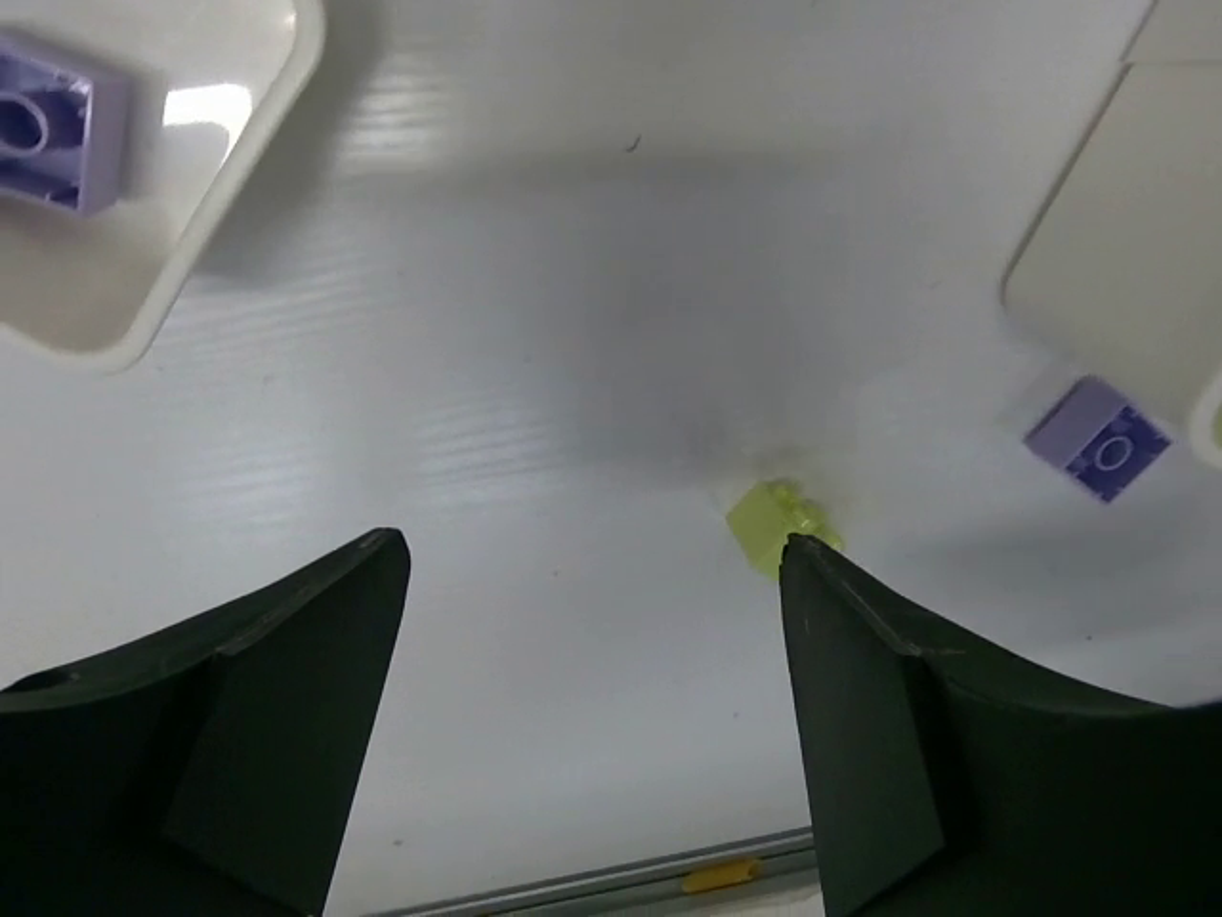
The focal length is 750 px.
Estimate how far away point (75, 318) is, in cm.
16.8
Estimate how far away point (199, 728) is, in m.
0.080
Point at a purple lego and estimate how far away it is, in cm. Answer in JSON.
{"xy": [1093, 438], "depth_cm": 25.8}
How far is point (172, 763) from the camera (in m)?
0.075
